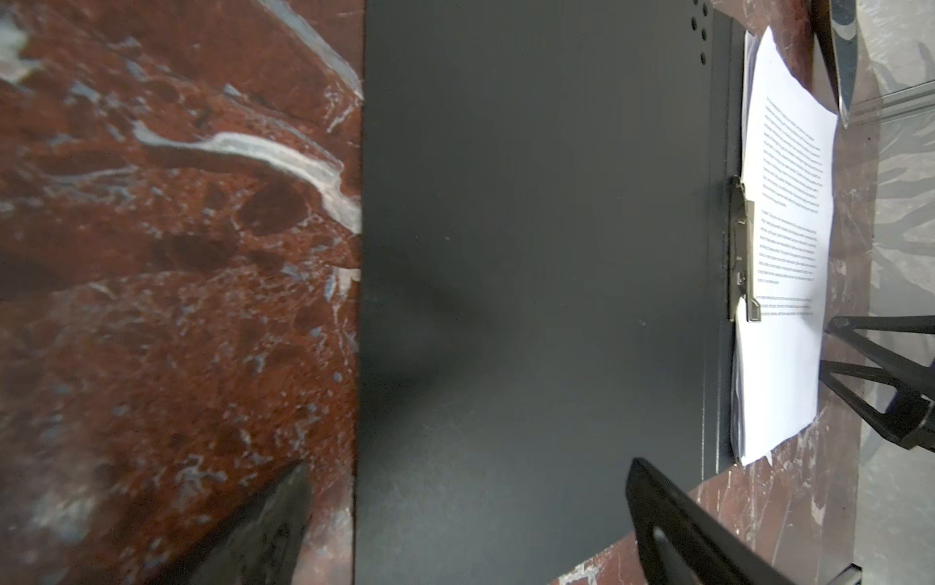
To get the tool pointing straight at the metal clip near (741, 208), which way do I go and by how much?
right by 8.2 in; up by 1.2 in

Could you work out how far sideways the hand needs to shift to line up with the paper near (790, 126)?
right by 12.3 in

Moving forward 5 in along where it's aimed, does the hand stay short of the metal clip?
yep

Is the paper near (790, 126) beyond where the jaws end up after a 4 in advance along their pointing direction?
yep

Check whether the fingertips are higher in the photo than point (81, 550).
yep

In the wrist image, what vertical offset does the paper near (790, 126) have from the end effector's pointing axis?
up by 3.1 in

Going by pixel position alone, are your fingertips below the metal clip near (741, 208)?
yep

